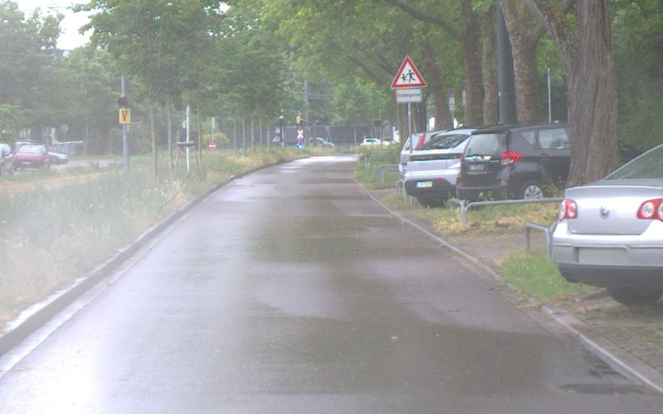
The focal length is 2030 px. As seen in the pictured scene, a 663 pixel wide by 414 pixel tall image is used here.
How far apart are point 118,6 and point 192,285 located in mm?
28366

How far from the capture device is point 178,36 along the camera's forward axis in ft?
158

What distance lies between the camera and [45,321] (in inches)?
624

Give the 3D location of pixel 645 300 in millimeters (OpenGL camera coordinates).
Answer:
(2661, -788, -17253)

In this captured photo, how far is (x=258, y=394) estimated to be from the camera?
40.0 feet

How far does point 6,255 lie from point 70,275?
1012 mm

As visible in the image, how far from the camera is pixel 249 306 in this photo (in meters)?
18.3

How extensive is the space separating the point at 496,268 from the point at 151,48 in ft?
82.9

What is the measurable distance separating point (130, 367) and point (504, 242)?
1456 centimetres

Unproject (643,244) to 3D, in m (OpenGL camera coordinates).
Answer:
(2.45, -0.30, -16.00)

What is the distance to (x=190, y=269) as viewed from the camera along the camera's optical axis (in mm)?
23466

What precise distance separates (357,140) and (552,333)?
31253 mm

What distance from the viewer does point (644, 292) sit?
1719 cm

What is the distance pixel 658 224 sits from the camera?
15.9m

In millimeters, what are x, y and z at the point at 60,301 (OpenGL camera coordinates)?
(-2332, -811, -17464)

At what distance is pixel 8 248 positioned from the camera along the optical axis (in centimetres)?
2132

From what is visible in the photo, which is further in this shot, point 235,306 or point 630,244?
point 235,306

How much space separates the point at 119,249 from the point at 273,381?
9.93m

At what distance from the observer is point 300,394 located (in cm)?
1224
